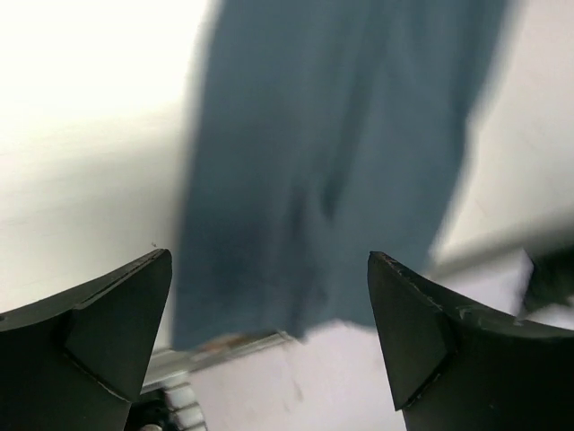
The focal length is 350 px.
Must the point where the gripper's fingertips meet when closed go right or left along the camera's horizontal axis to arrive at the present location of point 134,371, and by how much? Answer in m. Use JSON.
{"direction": "left", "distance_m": 0.042}

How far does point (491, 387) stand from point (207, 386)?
0.307 meters

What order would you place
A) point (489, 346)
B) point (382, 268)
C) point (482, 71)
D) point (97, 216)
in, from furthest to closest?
point (482, 71) > point (97, 216) > point (382, 268) > point (489, 346)

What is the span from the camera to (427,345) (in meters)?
0.088

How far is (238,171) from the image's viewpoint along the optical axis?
251 millimetres

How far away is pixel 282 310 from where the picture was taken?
1.018 ft

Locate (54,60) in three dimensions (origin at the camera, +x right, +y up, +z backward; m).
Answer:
(-0.129, 0.090, -0.199)

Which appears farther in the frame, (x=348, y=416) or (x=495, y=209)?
(x=348, y=416)

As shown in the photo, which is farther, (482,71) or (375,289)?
(482,71)

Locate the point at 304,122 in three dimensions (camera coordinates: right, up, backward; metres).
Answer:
(0.017, 0.068, -0.248)

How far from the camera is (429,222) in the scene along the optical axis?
12.71 inches

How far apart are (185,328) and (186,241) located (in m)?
0.080

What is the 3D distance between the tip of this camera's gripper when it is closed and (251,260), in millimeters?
132

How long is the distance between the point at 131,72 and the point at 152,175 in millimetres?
66

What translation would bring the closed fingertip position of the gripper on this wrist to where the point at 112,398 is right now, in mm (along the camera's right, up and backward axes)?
(-43, -35, 49)

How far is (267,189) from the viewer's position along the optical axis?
0.260 m

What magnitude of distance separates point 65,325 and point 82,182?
0.177 m

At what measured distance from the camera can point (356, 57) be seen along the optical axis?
0.240 m

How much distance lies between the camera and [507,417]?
0.062 meters

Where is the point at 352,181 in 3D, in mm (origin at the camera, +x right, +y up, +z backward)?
(57, 29, -276)

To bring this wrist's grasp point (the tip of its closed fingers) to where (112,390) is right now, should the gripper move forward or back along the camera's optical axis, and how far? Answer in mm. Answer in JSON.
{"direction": "back", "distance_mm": 49}

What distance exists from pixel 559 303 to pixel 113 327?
502 mm

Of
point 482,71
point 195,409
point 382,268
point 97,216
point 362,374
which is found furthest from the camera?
point 362,374

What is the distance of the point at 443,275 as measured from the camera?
1.180 feet

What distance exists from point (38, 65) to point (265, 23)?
0.134 meters

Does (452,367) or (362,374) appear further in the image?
(362,374)

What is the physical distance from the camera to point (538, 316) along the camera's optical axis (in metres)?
0.424
